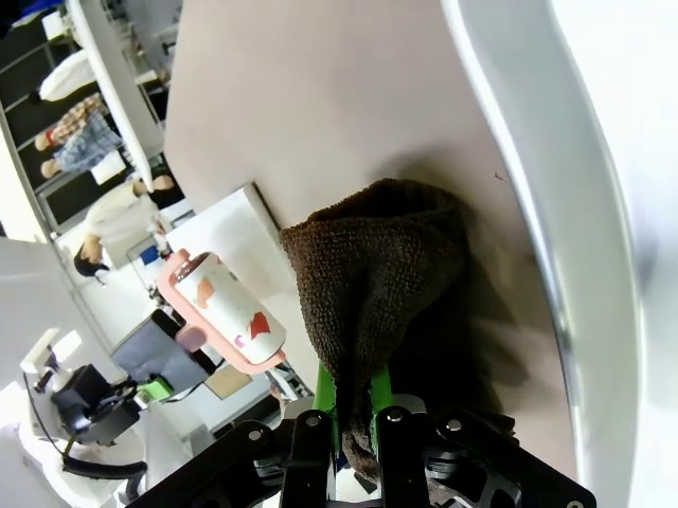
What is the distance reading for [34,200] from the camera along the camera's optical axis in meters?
4.67

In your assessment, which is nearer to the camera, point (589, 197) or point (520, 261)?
point (589, 197)

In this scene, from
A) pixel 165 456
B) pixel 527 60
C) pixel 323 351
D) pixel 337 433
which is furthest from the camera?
pixel 165 456

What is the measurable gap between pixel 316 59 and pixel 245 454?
6.53 inches

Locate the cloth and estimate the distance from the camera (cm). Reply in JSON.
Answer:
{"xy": [381, 274], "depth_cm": 12.0}

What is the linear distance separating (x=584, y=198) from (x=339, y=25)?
0.12m

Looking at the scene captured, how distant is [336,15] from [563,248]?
12.5 cm

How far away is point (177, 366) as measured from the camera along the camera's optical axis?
13.75 inches

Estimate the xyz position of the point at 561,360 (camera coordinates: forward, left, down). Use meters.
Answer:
(0.100, -0.067, 0.029)

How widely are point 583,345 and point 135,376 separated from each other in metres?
0.41

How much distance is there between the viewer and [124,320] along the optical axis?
512.2cm

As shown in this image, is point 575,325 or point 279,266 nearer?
point 575,325

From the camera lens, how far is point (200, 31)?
25.2 centimetres

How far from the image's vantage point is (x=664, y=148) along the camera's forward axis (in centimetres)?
6.6

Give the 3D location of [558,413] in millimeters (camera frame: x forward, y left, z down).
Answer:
(157, -106, 73)

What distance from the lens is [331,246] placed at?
12.1 cm

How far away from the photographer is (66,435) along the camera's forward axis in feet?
1.17

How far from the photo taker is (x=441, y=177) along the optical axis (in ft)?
0.48
